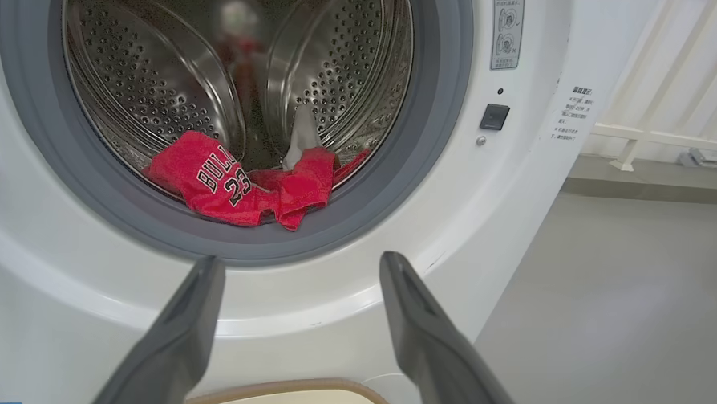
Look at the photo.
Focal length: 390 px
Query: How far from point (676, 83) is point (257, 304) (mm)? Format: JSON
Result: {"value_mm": 1733}
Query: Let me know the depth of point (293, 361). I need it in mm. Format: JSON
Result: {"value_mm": 411}
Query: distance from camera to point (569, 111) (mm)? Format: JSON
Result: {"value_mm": 339}
